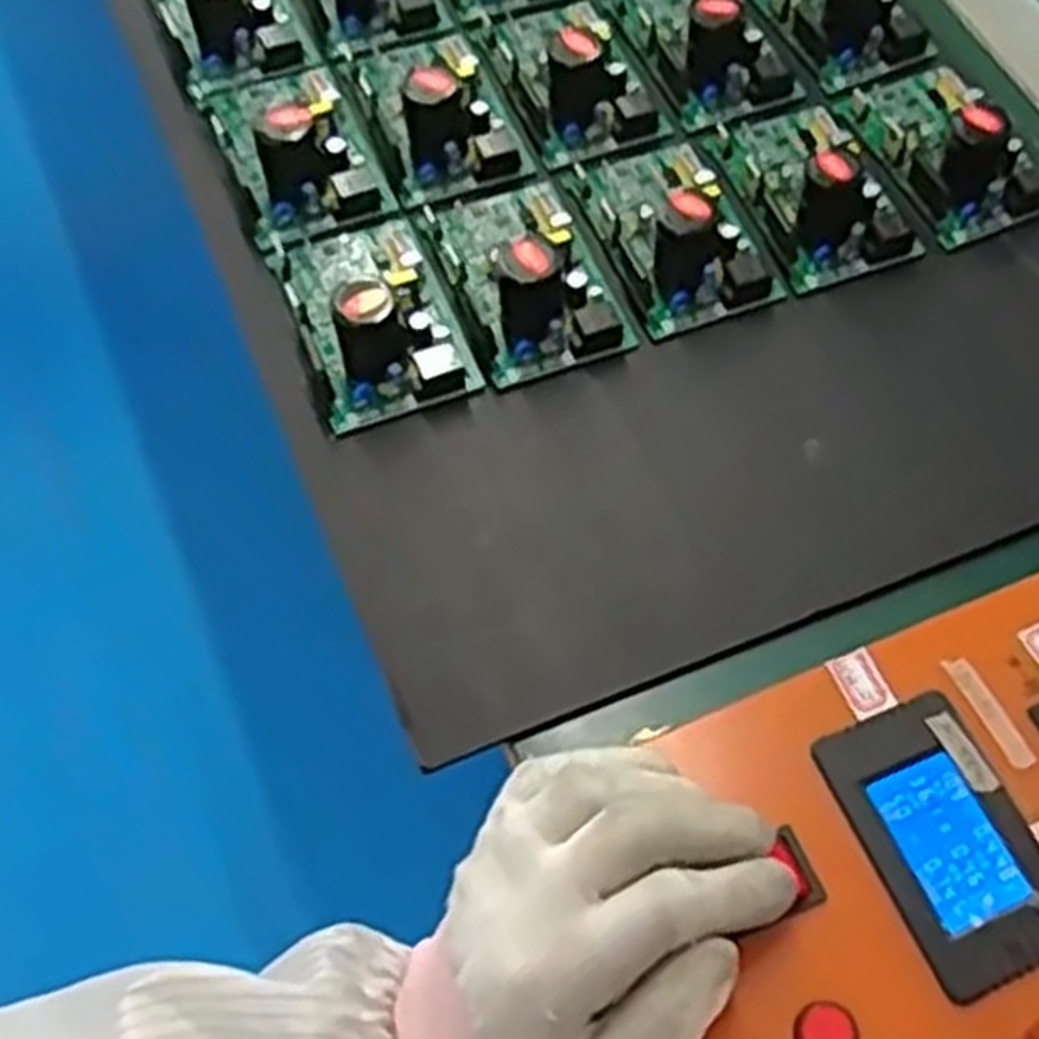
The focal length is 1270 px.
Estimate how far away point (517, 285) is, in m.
0.579
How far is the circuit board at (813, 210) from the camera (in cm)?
62.9
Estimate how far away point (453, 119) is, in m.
0.627
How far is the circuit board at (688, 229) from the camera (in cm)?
61.3
